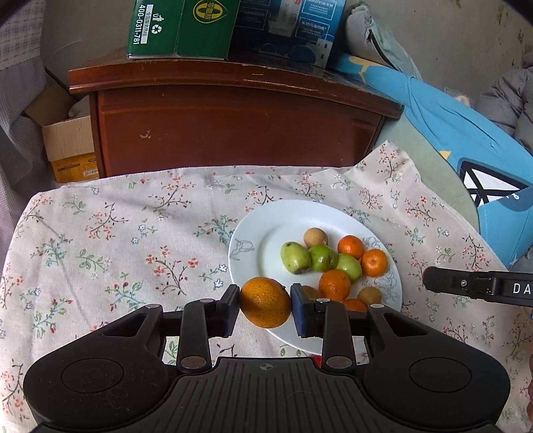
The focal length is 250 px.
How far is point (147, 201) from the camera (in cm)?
28.3
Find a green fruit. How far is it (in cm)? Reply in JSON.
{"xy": [295, 256], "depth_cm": 24.1}
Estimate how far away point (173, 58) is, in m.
0.20
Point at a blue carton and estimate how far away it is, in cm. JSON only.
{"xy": [298, 30], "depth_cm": 38.9}
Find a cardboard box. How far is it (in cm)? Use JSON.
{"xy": [165, 27], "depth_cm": 17.5}
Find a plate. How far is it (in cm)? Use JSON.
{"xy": [276, 223], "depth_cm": 29.4}
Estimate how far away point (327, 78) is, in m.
0.29
